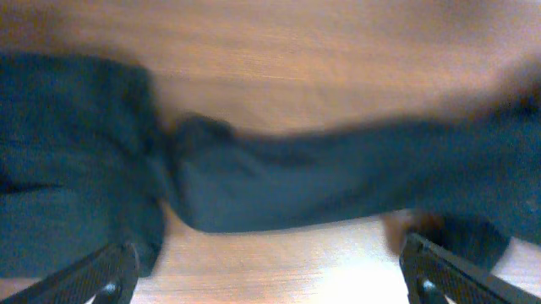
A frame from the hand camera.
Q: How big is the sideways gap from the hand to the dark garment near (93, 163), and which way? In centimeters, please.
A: 16.3 centimeters left.
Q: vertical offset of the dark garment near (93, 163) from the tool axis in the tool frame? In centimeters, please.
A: 4.7 centimeters down.
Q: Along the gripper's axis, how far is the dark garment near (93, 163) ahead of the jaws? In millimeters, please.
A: 149 millimeters.
